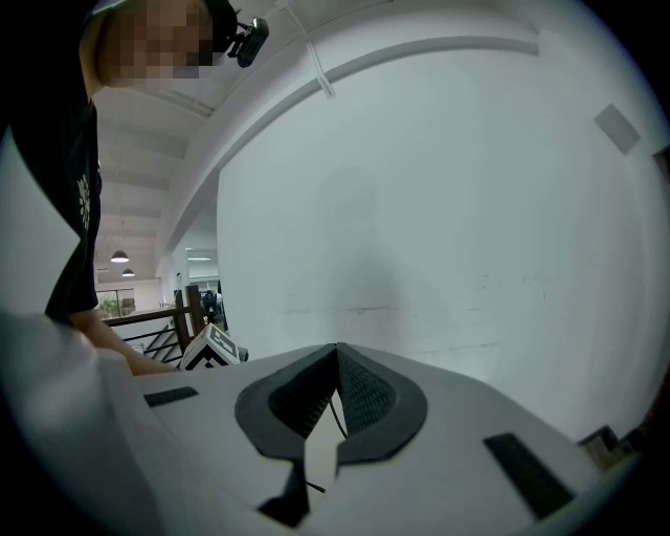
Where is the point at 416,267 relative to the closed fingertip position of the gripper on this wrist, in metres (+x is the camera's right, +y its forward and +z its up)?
(0.237, 0.324, 0.050)

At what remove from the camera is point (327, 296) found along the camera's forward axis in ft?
1.87

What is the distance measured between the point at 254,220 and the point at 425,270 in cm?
80.4

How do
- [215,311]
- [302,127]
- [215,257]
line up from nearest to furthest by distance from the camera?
1. [302,127]
2. [215,257]
3. [215,311]

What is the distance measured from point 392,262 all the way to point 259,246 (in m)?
0.63

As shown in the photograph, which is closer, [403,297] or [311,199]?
[403,297]

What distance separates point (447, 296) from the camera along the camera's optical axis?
38.9 centimetres

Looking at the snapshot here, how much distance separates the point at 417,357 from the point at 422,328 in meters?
0.10

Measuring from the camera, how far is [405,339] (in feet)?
1.45

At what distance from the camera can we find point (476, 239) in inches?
13.72

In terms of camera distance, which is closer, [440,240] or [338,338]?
[440,240]

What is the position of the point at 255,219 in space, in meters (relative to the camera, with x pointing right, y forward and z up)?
(-0.422, 0.756, 0.245)

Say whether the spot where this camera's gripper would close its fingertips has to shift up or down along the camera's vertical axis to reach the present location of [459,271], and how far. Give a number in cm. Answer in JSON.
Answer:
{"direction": "up", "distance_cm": 3.8}

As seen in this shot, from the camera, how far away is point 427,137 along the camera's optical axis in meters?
0.39

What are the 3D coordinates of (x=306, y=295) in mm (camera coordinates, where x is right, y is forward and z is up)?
(-121, 615, -117)

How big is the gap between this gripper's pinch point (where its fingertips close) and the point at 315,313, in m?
0.51

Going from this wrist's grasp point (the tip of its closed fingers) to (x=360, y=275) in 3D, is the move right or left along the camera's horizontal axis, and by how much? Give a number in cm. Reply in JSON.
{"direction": "right", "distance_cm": 8.5}

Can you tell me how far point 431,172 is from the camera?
0.39 meters

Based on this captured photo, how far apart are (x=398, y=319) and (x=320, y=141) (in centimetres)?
74.5

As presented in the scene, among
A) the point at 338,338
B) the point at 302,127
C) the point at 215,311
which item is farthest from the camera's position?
the point at 215,311

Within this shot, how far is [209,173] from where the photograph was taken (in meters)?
1.01

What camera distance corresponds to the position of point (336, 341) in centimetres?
55.6

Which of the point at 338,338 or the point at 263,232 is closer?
the point at 338,338

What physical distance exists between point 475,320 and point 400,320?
0.22 m

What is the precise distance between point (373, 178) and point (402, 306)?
41.9 centimetres

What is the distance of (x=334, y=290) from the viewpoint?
0.56m

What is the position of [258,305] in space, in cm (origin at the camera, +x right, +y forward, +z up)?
(-41.2, 76.7, -20.4)
